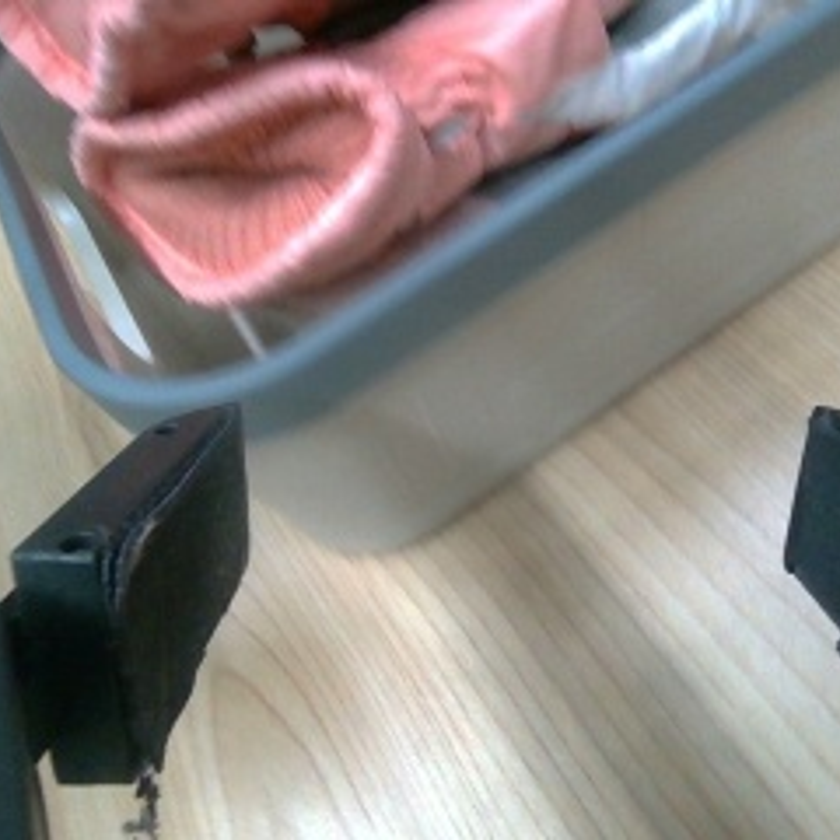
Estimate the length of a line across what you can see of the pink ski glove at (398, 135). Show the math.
Actual span ≈ 10.8 cm
Edge pixels: (126, 227), (584, 73)
Span in the image = √((584 − 126)² + (227 − 73)²) = 483 px
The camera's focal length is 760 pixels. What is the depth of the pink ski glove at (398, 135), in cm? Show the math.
Depth = focal length × actual span ÷ span in the image = 760 × 10.8 ÷ 483 = 17.0 cm
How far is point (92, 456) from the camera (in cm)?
23.5
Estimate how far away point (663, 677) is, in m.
0.162
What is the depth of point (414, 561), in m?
0.190
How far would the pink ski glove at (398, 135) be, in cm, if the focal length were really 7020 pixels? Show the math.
Depth = focal length × actual span ÷ span in the image = 7020 × 10.8 ÷ 483 = 157.0 cm
